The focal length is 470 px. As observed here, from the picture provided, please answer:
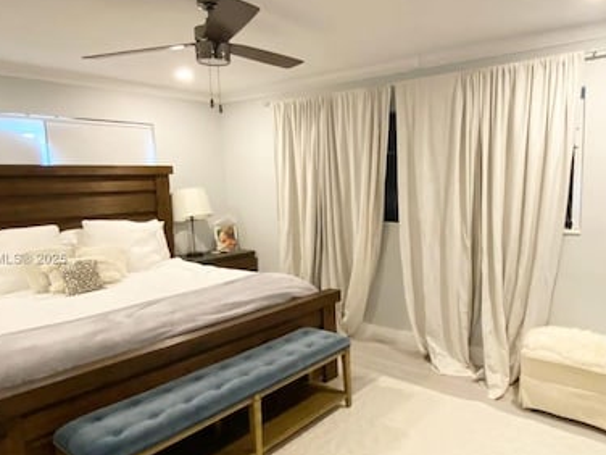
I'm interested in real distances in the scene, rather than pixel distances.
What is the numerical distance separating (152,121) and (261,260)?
1.70 metres

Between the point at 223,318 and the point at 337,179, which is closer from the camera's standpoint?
the point at 223,318

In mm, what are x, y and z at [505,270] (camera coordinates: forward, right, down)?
(3127, 1419, 300)

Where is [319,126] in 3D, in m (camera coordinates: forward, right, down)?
(4.26, 0.18, -0.87)

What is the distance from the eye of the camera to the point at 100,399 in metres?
2.22

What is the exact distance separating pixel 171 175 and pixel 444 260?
285 cm

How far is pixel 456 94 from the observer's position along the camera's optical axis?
3341 mm

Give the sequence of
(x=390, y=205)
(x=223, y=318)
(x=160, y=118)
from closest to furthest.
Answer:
1. (x=223, y=318)
2. (x=390, y=205)
3. (x=160, y=118)

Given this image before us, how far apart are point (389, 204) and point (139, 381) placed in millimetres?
2441

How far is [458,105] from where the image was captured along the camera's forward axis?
333 cm

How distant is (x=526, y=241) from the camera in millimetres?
2979

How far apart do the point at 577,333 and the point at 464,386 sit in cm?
87

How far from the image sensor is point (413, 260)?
3757 millimetres

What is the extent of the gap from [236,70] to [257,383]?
2.77 meters

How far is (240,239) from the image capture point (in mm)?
5353

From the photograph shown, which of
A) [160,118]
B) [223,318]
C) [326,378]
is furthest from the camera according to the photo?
[160,118]

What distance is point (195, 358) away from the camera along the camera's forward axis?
8.44 feet

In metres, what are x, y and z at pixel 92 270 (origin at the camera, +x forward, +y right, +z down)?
(3.49, -1.40, 0.31)

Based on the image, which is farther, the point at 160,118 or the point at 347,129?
the point at 160,118

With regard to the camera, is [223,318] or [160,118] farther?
[160,118]

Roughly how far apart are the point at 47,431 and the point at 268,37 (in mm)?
2512

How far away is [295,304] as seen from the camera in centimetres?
307

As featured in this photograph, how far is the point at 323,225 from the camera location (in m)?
4.40
